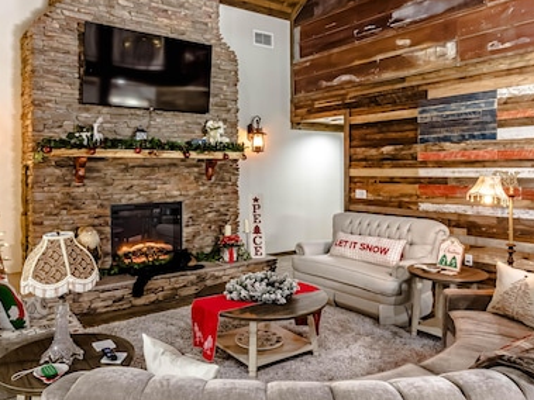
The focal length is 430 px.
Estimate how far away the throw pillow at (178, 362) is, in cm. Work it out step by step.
Edges: (142, 343), (216, 375)
Physical span ≈ 27.8 cm
Span in the image = √((216 − 142)² + (375 − 343)²) = 81 px
Distance from the camera = focal length × physical span ÷ span in the image = 430 × 27.8 ÷ 81 = 147.6 cm
